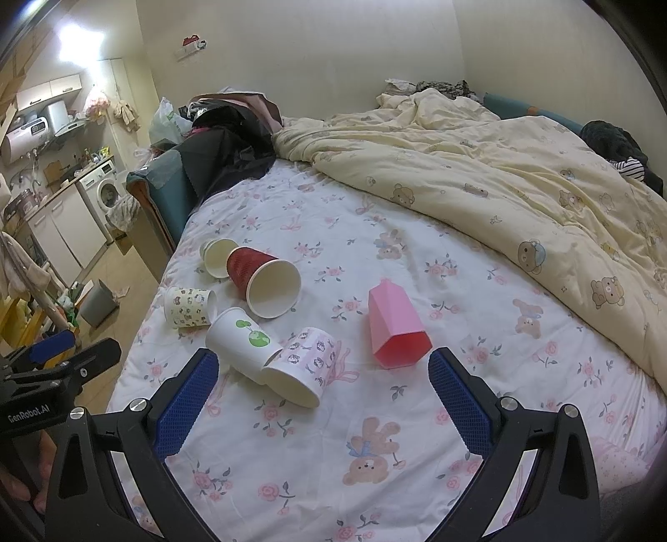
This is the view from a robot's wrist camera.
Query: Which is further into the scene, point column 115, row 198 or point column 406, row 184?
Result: Point column 115, row 198
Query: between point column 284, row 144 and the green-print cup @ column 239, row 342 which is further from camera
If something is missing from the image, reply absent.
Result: Point column 284, row 144
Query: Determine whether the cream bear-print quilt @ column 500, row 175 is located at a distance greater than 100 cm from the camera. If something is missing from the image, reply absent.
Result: Nope
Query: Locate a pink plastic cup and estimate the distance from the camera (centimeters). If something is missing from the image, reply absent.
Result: column 396, row 329, 25 cm
